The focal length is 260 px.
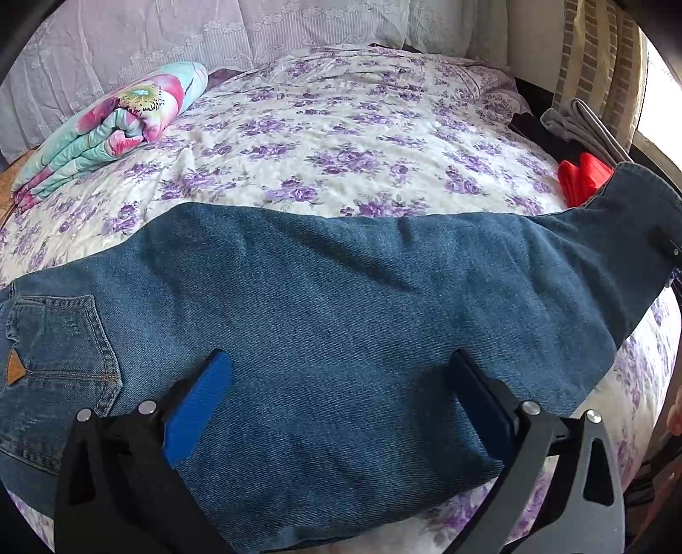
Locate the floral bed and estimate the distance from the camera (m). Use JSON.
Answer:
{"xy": [341, 141], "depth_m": 0.273}

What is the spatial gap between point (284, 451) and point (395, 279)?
0.288ft

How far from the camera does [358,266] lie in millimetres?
121

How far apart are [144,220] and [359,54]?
0.672m

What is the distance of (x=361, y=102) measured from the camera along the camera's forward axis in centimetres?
41.0

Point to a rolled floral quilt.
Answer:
(111, 124)

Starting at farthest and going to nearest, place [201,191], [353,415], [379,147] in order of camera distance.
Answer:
[379,147] > [201,191] > [353,415]

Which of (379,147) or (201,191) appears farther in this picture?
(379,147)

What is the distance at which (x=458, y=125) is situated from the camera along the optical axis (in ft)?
1.233

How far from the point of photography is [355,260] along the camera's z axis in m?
0.122

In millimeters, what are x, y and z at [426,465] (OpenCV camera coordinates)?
(32, 68, 75)

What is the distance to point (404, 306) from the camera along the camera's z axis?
0.376ft

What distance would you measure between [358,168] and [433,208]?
8.4cm

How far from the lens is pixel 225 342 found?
0.100m

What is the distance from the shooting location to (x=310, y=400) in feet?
0.294

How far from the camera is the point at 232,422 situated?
8.3cm

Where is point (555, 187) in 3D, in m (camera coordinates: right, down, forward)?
(0.315, -0.135, 0.268)

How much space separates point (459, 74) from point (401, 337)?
812 millimetres

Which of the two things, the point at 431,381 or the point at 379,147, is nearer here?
the point at 431,381
